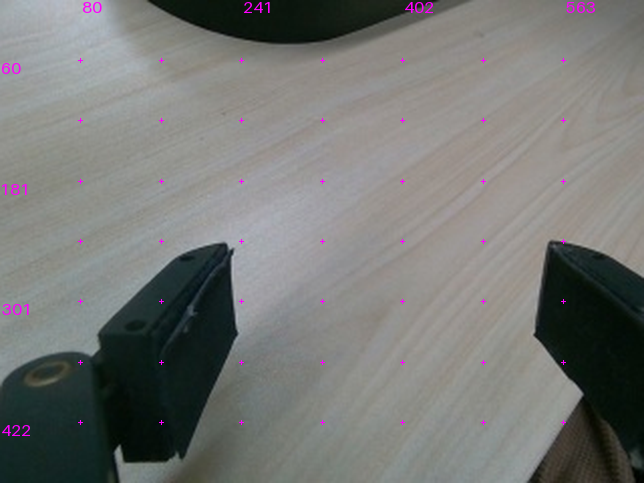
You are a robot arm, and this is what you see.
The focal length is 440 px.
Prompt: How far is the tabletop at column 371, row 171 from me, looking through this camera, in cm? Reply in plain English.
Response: The photo places the tabletop at column 371, row 171 at a depth of 17.4 centimetres.

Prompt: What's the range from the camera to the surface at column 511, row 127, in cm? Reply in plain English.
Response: The distance between the camera and the surface at column 511, row 127 comes out to 20.9 centimetres.

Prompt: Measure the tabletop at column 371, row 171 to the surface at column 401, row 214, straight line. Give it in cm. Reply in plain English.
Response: The direct distance between the tabletop at column 371, row 171 and the surface at column 401, row 214 works out to 2.1 centimetres.

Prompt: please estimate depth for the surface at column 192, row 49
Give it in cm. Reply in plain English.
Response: In this image, the depth of the surface at column 192, row 49 is roughly 18.1 centimetres.

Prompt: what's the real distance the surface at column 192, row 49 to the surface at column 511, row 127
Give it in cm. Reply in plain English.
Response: A string stretched from the surface at column 192, row 49 to the surface at column 511, row 127 would measure 15.1 centimetres.

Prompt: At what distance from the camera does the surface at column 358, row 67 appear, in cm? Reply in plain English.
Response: The surface at column 358, row 67 is at a depth of 20.1 centimetres.

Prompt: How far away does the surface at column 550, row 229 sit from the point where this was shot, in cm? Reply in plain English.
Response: The depth of the surface at column 550, row 229 is 18.3 centimetres.

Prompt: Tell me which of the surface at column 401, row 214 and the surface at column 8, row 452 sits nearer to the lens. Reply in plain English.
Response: The nearer to the camera, of the surface at column 401, row 214 and the surface at column 8, row 452, is the surface at column 8, row 452.

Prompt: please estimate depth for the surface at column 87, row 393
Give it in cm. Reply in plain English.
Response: The surface at column 87, row 393 has a depth from the camera of 5.9 centimetres.

